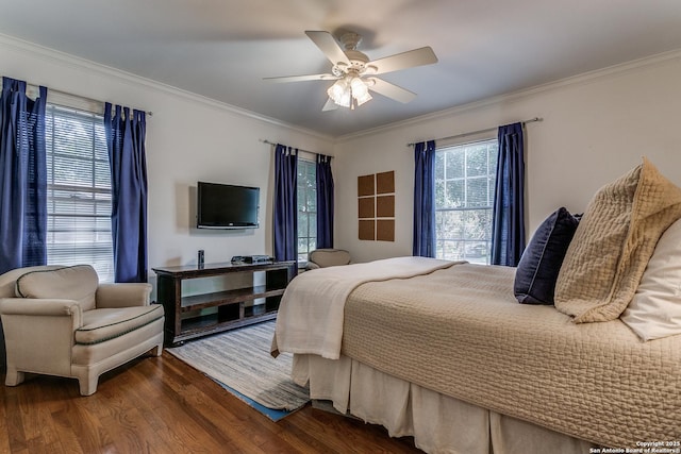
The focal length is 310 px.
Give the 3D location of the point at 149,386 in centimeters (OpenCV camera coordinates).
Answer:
(-137, 115, 225)

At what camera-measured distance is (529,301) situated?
4.83 feet

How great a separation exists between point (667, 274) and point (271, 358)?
2.55m

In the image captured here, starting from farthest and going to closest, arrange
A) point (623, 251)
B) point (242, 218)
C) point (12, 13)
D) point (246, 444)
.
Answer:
point (242, 218)
point (12, 13)
point (246, 444)
point (623, 251)

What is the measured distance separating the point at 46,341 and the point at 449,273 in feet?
9.57

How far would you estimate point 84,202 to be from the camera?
9.93 ft

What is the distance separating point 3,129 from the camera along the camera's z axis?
255 cm

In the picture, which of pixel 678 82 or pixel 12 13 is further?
pixel 678 82

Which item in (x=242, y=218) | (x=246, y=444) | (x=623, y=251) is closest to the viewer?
(x=623, y=251)

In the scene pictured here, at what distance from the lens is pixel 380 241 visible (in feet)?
16.0

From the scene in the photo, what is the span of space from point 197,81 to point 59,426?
10.2ft

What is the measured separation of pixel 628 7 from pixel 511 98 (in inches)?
58.9

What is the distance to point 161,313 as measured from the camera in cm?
278

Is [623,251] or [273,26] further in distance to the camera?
[273,26]

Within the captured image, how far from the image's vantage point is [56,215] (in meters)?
2.87

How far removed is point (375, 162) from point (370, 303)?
3583 millimetres

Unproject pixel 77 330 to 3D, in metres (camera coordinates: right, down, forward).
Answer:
(-1.81, 0.71, 2.15)

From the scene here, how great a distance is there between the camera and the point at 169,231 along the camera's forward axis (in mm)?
3551

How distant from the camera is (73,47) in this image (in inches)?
107

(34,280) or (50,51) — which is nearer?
(34,280)

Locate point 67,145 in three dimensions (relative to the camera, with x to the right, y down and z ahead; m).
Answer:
(-2.55, -0.77, 2.93)

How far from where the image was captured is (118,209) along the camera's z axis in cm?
308

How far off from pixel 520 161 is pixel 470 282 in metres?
2.16
